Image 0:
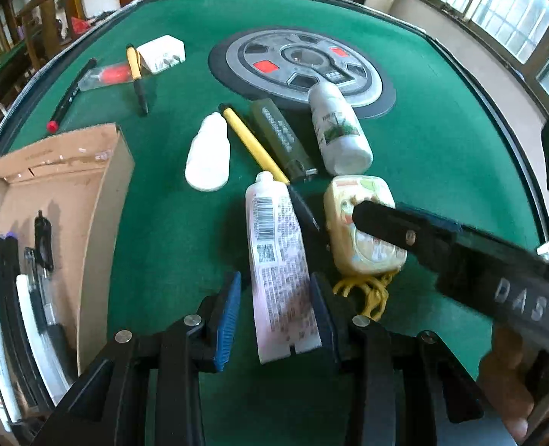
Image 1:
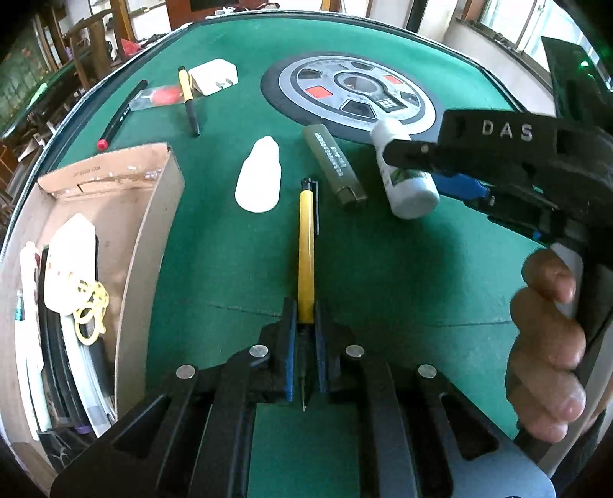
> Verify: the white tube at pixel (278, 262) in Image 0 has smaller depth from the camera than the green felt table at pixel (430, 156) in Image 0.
yes
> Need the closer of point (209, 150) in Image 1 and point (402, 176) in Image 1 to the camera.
point (402, 176) in Image 1
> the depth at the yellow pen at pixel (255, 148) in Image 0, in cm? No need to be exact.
15 centimetres
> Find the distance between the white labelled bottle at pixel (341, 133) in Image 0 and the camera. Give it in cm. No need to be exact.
14 centimetres
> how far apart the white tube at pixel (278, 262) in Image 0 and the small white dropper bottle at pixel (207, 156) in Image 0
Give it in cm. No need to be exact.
7 centimetres
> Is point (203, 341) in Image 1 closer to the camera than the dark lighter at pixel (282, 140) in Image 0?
yes
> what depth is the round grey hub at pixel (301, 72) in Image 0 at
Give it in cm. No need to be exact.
21 centimetres
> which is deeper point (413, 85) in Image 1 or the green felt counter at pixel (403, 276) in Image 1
point (413, 85) in Image 1
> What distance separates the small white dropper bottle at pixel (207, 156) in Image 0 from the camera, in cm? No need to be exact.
13 centimetres
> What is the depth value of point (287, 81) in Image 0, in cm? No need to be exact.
20 centimetres
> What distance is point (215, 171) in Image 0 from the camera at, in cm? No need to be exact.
13 centimetres
